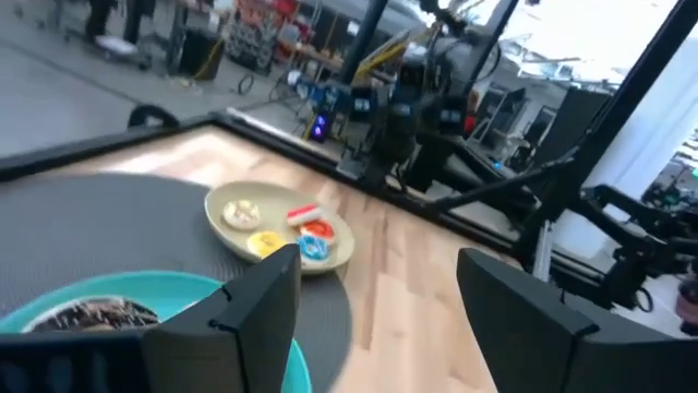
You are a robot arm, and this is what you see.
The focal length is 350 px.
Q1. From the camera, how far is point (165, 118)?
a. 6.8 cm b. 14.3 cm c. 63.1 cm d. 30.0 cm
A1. c

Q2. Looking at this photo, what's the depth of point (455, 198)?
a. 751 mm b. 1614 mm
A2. a

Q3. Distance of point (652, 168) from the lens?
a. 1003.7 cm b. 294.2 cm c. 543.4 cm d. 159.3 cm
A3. b

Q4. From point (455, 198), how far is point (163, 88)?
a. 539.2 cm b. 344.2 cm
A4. b

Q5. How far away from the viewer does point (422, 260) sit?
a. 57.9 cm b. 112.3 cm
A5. a

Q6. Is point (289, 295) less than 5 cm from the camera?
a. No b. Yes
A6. a

